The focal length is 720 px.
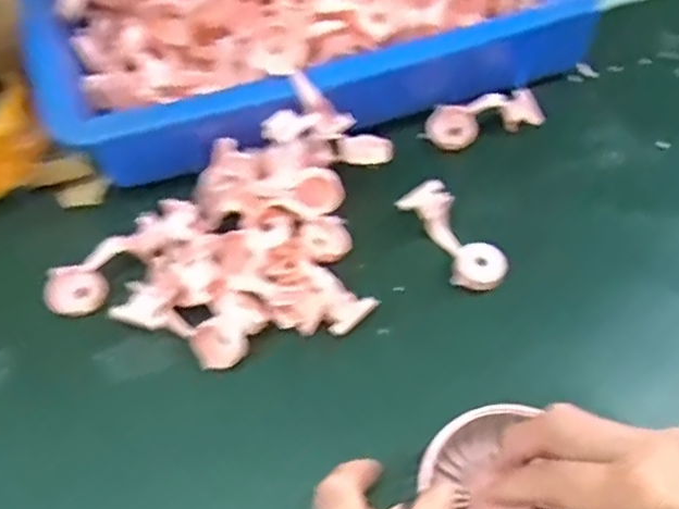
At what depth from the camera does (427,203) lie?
44.6 centimetres

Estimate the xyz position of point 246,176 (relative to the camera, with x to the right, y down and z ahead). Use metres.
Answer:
(-0.054, -0.046, 0.439)

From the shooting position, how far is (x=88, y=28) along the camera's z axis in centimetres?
51.9

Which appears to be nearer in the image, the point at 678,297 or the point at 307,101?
the point at 307,101

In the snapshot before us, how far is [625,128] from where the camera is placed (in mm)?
491

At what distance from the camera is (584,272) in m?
0.534

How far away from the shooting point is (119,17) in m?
0.514

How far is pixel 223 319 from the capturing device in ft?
1.365

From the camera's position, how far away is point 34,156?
46.6 centimetres

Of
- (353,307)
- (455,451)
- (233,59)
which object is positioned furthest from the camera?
(233,59)

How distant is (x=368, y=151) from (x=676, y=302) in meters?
0.251

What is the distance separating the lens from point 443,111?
1.621ft

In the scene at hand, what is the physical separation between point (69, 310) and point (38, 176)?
0.292 feet

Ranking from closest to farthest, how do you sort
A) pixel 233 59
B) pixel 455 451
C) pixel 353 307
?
pixel 455 451, pixel 353 307, pixel 233 59

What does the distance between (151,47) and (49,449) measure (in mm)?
315

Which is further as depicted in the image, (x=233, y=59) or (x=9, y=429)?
(x=9, y=429)

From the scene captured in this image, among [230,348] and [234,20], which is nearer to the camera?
[230,348]

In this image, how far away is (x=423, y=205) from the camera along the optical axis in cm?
44.6

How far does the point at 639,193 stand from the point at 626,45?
125 mm

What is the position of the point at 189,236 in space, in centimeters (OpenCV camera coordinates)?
(-8.7, -1.0, 43.4)

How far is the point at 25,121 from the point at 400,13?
0.774 feet

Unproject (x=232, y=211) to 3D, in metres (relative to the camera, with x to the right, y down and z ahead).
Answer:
(-0.063, -0.025, 0.442)

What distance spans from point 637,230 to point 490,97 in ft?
0.447
